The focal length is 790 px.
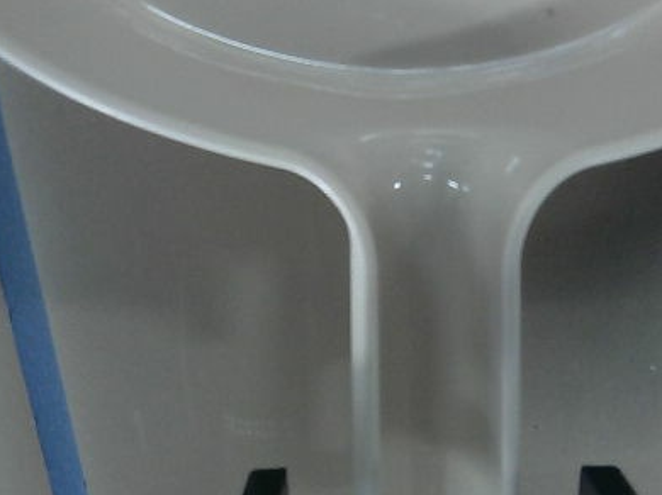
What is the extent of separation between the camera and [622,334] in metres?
0.220

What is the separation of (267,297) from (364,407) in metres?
0.058

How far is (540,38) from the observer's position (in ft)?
0.637

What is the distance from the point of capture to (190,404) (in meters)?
0.225

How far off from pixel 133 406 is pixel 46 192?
0.207 feet

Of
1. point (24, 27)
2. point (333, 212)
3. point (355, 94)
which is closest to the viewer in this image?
point (24, 27)

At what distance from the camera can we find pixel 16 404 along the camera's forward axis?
8.83 inches

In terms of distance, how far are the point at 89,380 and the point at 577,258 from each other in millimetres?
139

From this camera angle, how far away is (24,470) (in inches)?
9.06

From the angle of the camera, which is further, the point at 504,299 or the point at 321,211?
the point at 321,211

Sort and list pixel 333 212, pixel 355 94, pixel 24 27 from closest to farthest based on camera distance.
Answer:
pixel 24 27
pixel 355 94
pixel 333 212

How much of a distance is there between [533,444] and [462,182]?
9.6 centimetres

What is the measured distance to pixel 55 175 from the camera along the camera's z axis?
8.16 inches

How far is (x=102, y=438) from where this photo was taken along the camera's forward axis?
22.7 centimetres

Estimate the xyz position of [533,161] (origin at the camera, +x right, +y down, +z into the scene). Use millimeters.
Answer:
(43, -18, 167)

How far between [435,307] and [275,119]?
2.13 inches

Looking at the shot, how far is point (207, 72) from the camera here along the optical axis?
184 mm

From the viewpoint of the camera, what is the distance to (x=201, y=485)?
0.761ft

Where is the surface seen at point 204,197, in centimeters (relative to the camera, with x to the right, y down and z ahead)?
(-3.2, -1.3, 20.9)

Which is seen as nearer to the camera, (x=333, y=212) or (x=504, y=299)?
(x=504, y=299)

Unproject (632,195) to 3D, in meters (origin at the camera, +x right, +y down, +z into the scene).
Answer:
(0.080, -0.014, 0.209)

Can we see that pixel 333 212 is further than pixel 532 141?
Yes

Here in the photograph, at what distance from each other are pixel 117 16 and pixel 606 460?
0.591 ft
